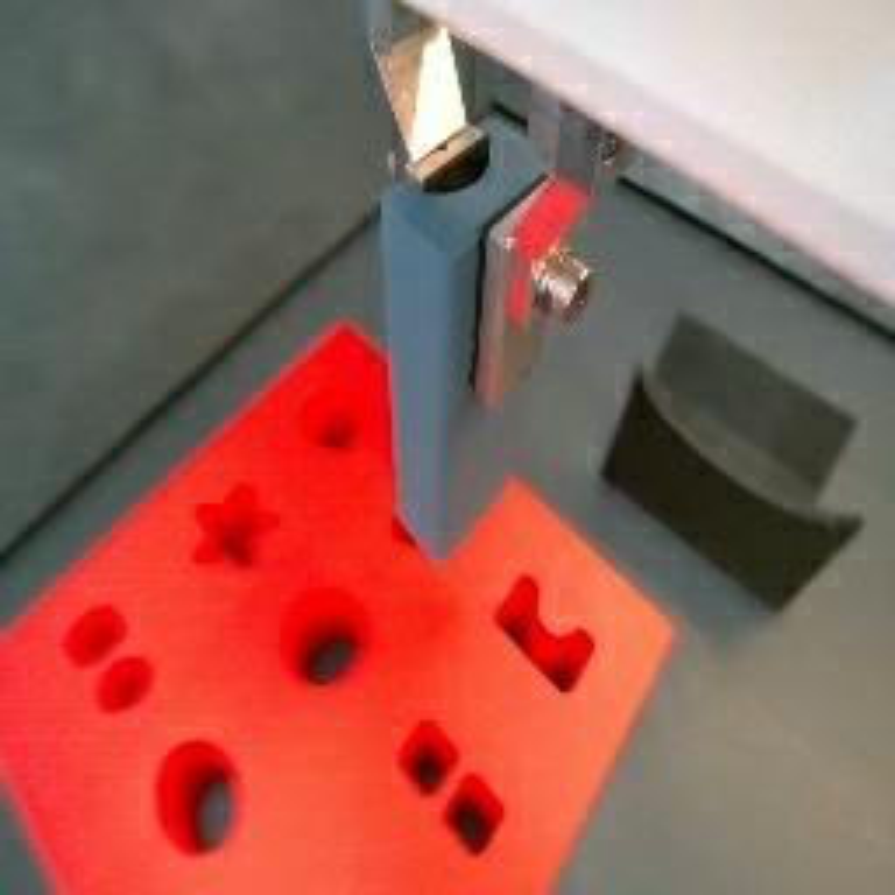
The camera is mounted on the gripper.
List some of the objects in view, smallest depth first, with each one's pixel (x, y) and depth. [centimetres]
1. red board with holes: [256, 679], 23.8 cm
2. black curved block: [732, 456], 35.6 cm

